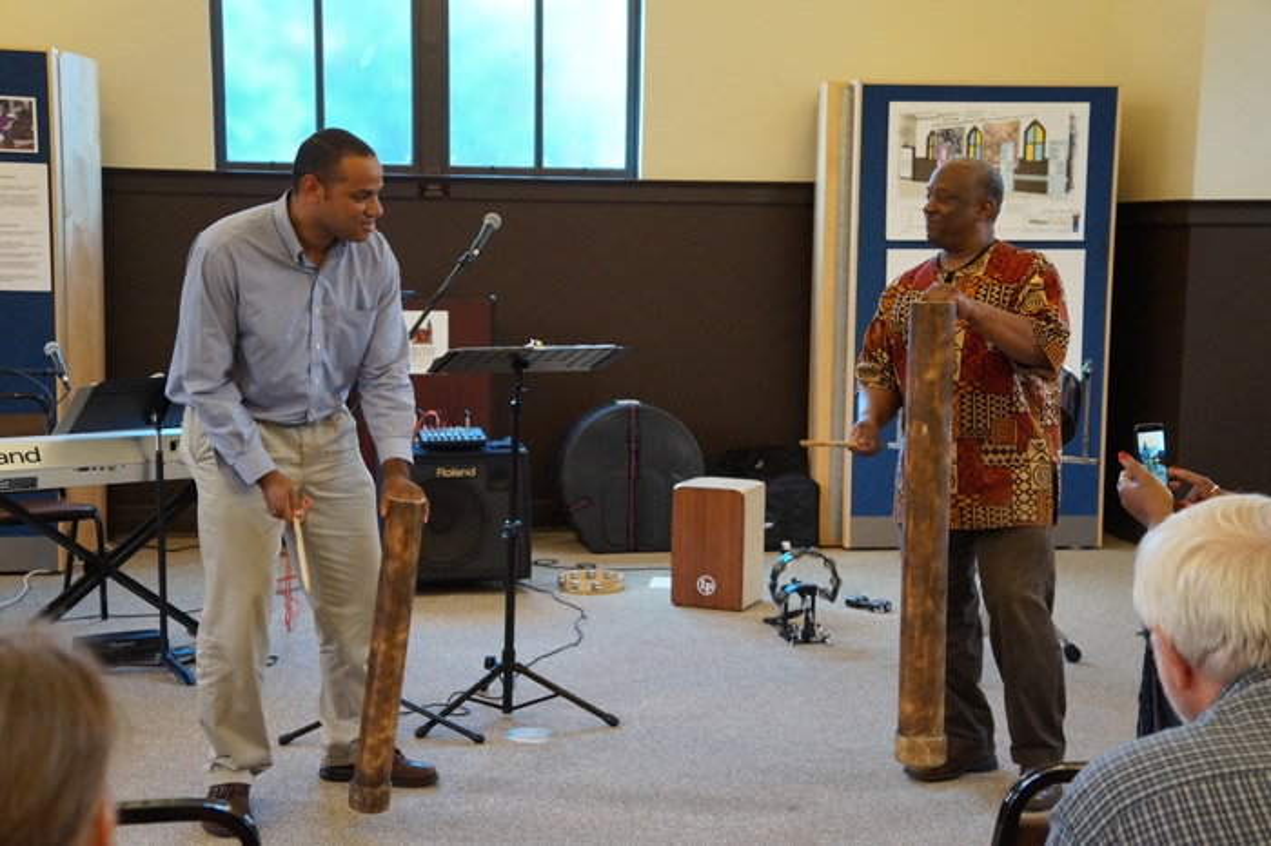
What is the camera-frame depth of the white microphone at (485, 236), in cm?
396.7
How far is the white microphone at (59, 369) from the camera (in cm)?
453.1
